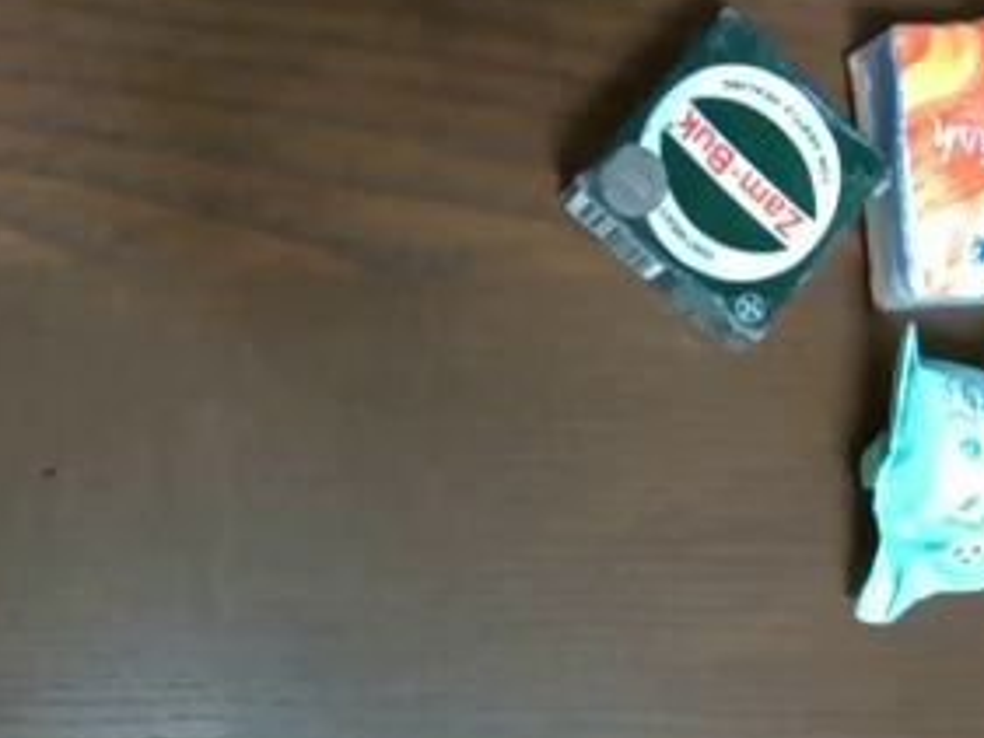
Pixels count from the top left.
The span of the dark green Zam-Buk packet seen at (723,194) from edge to edge is 2.4 inches.
Looking through the camera, the dark green Zam-Buk packet seen at (723,194) is about 11.7 inches away.
